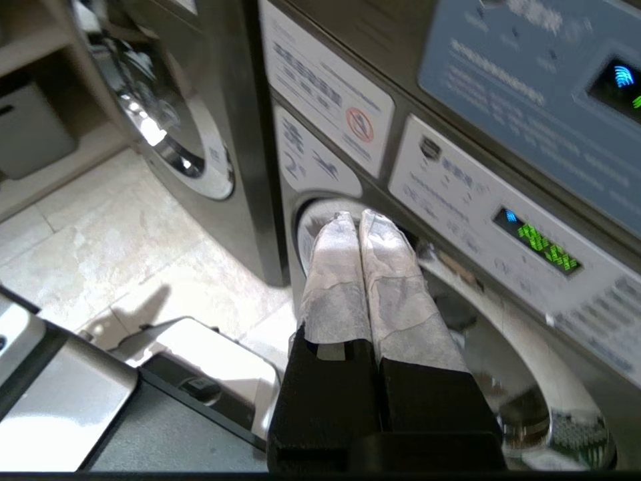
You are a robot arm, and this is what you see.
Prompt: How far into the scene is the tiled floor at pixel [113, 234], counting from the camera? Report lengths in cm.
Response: 137.1

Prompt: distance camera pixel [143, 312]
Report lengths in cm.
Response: 125.3

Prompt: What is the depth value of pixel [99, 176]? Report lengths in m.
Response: 1.474

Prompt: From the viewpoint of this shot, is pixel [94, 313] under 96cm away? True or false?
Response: false

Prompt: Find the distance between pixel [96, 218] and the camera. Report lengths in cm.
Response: 139.9

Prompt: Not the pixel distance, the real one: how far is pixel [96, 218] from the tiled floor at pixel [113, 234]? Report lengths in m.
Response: 0.093

